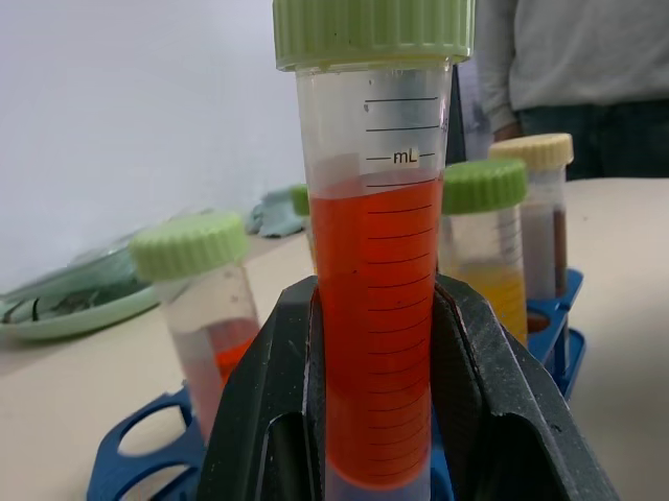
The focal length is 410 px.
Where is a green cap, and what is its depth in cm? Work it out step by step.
Position in the image: (189, 245)
Edge pixels: (135, 263), (242, 228)
Apparent size = √((242 - 135)² + (263 - 228)²) = 113 px
True size ≈ 3.5 cm
Depth = focal length × true size / apparent size = 410 × 3.5 / 113 = 12.7 cm
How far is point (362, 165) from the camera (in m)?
0.071
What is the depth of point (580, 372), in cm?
21.4
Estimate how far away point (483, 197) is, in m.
0.134
